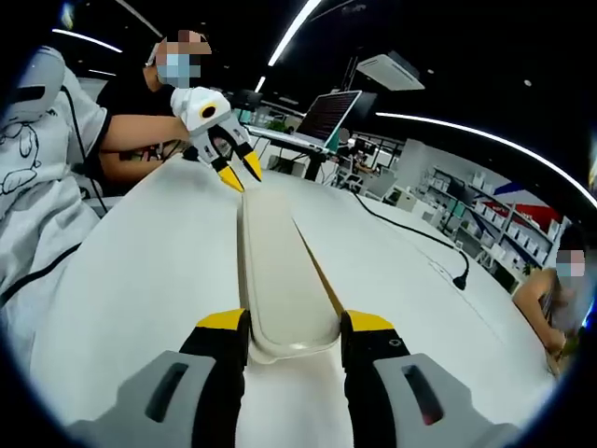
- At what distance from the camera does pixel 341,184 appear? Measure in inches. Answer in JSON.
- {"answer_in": 163.3}
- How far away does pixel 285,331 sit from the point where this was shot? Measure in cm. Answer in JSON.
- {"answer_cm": 10.1}
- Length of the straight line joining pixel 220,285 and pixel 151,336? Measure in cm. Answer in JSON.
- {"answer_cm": 7.5}
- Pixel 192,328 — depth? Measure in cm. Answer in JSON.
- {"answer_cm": 10.5}
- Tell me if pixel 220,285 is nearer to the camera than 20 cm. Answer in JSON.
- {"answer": true}
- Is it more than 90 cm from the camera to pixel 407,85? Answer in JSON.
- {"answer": true}
